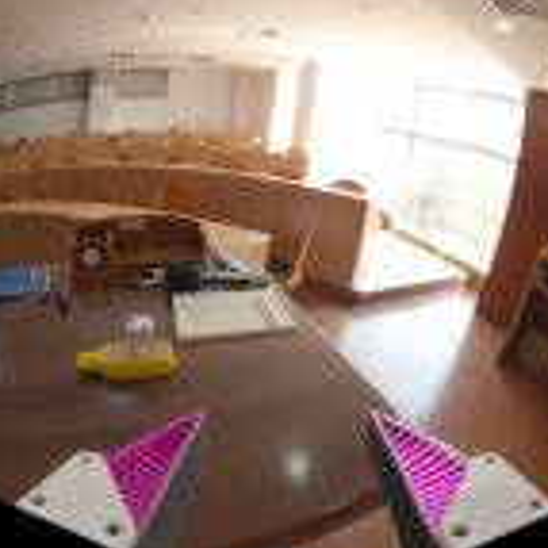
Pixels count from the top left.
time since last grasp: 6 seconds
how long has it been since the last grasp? it's been 6 seconds since the last grasp.
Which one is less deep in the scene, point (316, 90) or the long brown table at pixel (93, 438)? the long brown table at pixel (93, 438)
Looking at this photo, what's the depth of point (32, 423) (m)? 0.4 m
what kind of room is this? it looks like a lecture hall with curved rows of seating.
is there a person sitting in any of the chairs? no, nobody's visible
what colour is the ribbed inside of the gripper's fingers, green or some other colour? magenta
